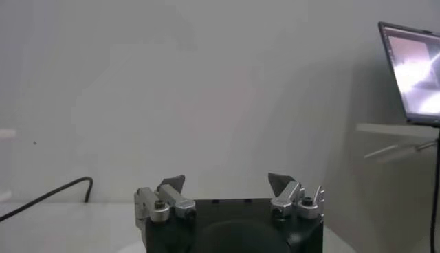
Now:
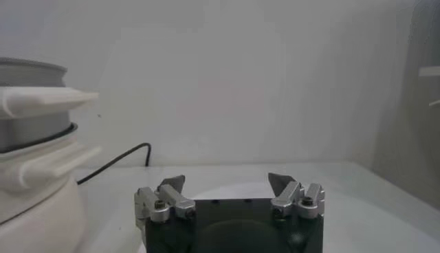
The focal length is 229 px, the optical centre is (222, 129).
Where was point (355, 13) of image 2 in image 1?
[305, 68]
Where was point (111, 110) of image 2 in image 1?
[53, 137]
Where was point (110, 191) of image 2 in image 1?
[31, 234]
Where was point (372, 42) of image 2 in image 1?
[319, 95]
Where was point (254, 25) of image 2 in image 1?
[214, 68]
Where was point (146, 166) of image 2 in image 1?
[85, 201]
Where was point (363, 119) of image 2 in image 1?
[310, 164]
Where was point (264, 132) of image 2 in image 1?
[217, 171]
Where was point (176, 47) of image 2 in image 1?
[133, 79]
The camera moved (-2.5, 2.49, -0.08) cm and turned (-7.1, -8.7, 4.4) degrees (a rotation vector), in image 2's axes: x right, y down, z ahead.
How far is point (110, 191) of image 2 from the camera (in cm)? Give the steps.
In image 1: (31, 234)
Lens distortion: small
Corrected for the turn = (31, 234) rotated by (7.1, 8.7, -4.4) degrees = (97, 204)
Shift in x = 97 - 110 = -13 px
Pixels from centre = 97 - 222 = -125 px
Depth = (focal length * move right - pixels from centre * move ahead) / shift = (229 * (-2.5) - (-125) * (-0.08)) / (-13) = (-572.5 - 10) / (-13) = -582.5 / (-13) = 44.8 cm
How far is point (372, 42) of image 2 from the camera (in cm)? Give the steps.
In image 1: (319, 95)
Lens distortion: small
Corrected for the turn = (319, 95) rotated by (7.1, 8.7, -4.4) degrees = (363, 51)
Shift in x = 363 - 372 = -9 px, too small to triangulate
Depth: about 52.7 cm
